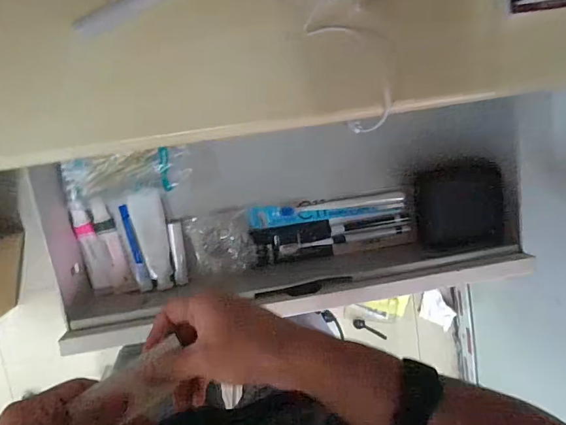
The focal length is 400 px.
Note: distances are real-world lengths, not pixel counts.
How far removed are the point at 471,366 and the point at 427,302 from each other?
0.219 metres

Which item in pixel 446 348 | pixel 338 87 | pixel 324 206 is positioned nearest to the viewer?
pixel 338 87

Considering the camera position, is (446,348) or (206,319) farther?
(446,348)

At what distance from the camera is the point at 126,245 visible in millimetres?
528

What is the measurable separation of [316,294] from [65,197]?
1.091 ft

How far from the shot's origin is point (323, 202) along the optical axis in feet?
1.830

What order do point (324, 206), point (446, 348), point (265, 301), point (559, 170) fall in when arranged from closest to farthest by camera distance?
point (265, 301)
point (324, 206)
point (559, 170)
point (446, 348)

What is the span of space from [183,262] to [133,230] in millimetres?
77

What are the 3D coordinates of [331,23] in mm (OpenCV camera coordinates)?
(43, -167, 358)

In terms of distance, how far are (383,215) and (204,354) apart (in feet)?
1.116

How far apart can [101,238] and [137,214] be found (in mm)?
56

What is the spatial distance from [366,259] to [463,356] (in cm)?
88.1

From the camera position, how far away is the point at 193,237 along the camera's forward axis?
531mm

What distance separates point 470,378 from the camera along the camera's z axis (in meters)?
1.190

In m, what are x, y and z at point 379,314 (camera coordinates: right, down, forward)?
(0.289, 0.304, 1.210)

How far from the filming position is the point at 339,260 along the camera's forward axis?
1.835 feet

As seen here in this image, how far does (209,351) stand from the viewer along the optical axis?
0.303 m

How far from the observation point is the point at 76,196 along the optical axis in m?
0.499

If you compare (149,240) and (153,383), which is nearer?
(153,383)

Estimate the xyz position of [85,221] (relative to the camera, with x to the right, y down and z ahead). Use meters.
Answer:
(-0.250, 0.012, 0.514)

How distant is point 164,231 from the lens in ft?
1.749

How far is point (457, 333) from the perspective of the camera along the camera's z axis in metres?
1.246
